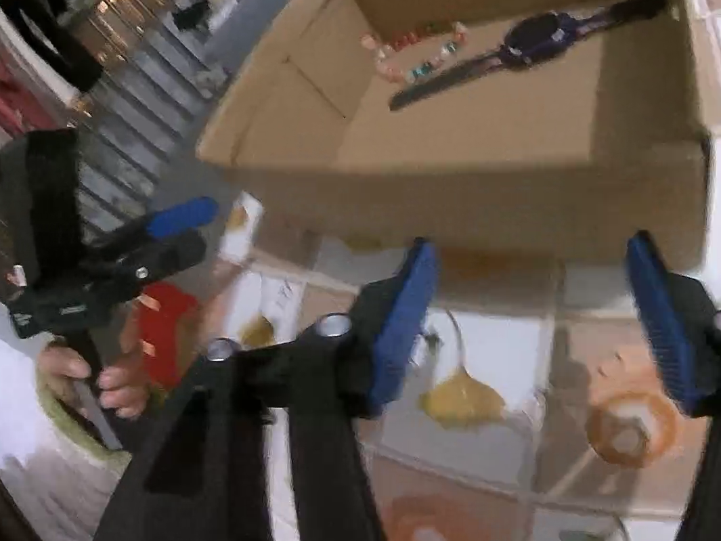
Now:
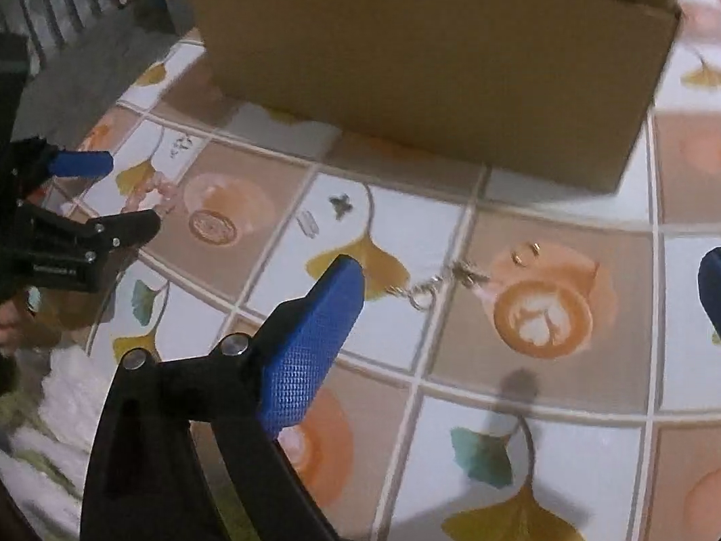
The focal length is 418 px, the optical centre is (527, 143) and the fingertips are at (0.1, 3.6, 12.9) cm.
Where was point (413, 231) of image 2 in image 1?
[501, 356]
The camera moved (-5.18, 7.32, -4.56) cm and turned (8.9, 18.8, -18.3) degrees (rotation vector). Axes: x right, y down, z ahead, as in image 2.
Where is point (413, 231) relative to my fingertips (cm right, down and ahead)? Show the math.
Same point in image 1: (501, 356)
Lens distortion: too large to triangulate
Depth by eye ~ 20.1 cm
Right of the camera ~ -5.7 cm
Down from the camera ~ 4.5 cm
From the fingertips = (right, down, depth) - fingertips = (-5.7, 4.5, 20.1) - (0.1, 3.6, 12.9) = (-5.8, 0.9, 7.2) cm
Would closing now pinch that exact spot? no
